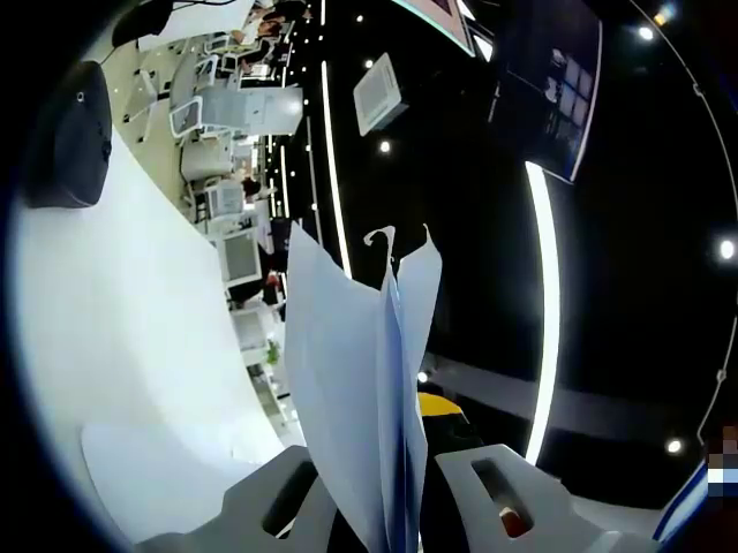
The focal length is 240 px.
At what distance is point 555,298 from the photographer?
4.879 ft

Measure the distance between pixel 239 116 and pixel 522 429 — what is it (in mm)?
5067

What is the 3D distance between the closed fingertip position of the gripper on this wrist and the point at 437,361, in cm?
324.2

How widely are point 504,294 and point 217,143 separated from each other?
12.425 feet

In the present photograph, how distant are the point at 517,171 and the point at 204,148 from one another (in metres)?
3.53

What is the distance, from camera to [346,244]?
4258 millimetres

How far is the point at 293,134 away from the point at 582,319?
7.46m

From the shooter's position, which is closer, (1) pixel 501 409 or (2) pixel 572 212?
(2) pixel 572 212

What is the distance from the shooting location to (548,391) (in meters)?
1.57

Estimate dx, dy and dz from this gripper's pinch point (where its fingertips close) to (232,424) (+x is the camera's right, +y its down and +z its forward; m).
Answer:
(-0.277, 0.208, 0.175)

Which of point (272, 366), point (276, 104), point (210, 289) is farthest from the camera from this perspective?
point (276, 104)

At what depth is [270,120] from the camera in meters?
4.66

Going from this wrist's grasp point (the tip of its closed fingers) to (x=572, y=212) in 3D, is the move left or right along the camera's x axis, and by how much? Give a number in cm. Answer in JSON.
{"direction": "right", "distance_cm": 145.2}

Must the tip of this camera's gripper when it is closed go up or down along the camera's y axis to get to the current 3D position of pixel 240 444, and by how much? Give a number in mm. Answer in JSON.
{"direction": "down", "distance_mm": 238}

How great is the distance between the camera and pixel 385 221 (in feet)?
11.17

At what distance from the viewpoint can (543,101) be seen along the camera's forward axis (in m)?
0.35

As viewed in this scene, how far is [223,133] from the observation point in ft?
6.78

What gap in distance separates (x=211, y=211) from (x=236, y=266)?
57.54 inches

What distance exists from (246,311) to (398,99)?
2796 mm

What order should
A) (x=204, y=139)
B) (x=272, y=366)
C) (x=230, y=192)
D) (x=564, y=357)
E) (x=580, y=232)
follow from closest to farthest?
1. (x=580, y=232)
2. (x=564, y=357)
3. (x=204, y=139)
4. (x=230, y=192)
5. (x=272, y=366)

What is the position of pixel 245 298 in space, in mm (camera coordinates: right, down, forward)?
(-1328, 193, 1909)

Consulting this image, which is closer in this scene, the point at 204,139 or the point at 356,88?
the point at 204,139

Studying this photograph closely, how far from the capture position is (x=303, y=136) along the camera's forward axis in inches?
211.51

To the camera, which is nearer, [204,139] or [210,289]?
[210,289]

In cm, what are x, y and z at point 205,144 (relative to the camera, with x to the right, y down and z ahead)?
(-232.5, -166.5, 201.8)

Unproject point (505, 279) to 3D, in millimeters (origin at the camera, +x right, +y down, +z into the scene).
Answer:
(1086, 17, 2143)

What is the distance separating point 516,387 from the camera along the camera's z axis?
2.18 meters
